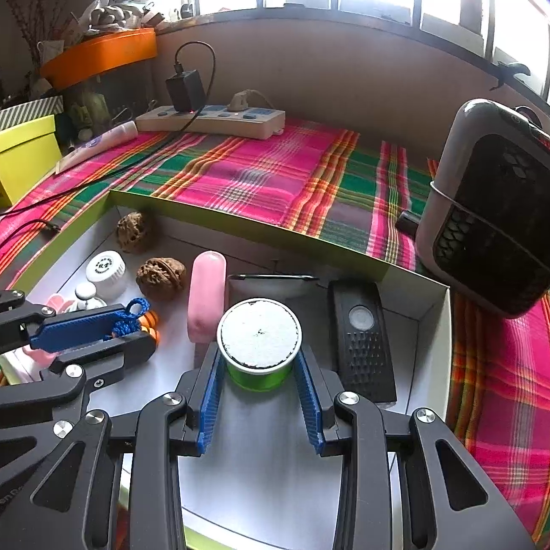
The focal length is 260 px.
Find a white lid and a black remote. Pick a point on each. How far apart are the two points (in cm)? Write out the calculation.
White lid: at (258, 334), depth ~ 10.2 cm
Black remote: at (362, 339), depth ~ 10.9 cm
Difference in the image plane ~ 4.8 cm
Depth difference = 10.9 - 10.2 = 0.7 cm
Distance = sqrt(difference in the image plane**2 + depth difference**2) = sqrt(4.8**2 + 0.7**2) = 4.9 cm
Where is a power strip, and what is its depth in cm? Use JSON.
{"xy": [212, 118], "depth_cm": 30.8}
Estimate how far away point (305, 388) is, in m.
0.090
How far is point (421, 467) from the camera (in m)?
0.046
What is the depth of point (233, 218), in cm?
14.4
